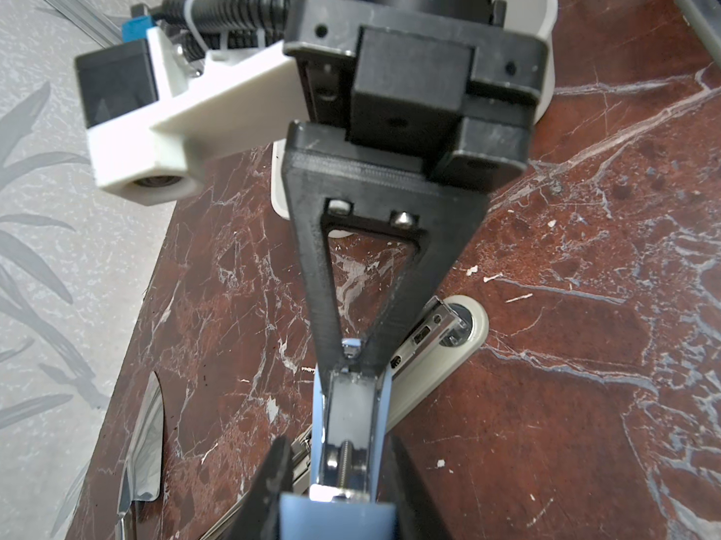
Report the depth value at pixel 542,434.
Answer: 18.3 centimetres
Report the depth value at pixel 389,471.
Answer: 7.9 centimetres
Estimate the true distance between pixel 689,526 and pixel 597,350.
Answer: 7.0 centimetres
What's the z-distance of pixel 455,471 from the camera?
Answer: 19.9 centimetres
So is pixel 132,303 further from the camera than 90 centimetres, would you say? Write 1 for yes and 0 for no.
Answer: 0
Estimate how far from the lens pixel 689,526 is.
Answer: 14.5 centimetres
